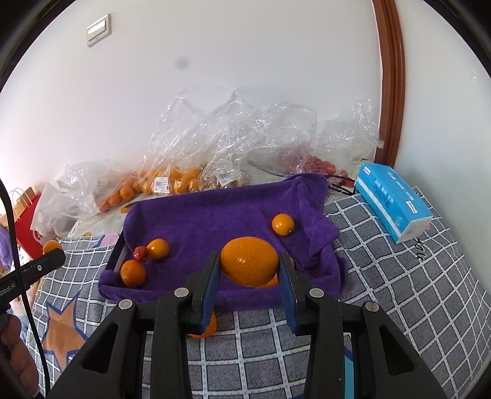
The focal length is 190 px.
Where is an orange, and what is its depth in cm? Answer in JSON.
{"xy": [249, 261], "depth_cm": 10.1}
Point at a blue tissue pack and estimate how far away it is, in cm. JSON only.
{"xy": [401, 211], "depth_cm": 21.7}
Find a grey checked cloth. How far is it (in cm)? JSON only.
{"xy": [258, 340], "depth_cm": 17.3}
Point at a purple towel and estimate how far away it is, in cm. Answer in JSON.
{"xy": [196, 223], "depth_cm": 32.6}
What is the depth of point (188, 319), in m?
0.064
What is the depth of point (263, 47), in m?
0.319
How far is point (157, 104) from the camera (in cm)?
37.8
